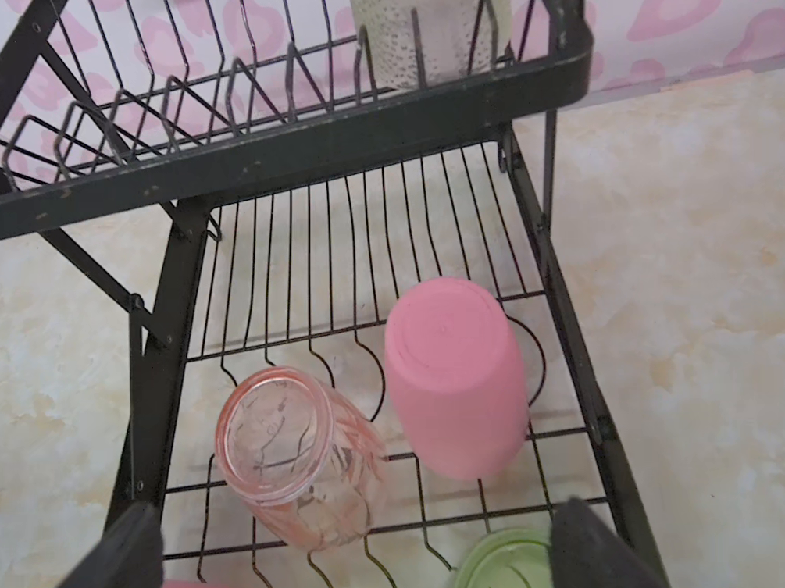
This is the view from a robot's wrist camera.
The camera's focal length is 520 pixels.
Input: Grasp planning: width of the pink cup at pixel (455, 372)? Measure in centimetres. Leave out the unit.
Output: 6.5
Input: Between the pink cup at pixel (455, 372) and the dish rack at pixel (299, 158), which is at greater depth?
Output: pink cup
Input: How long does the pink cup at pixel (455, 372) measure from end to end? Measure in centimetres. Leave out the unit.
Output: 11.2
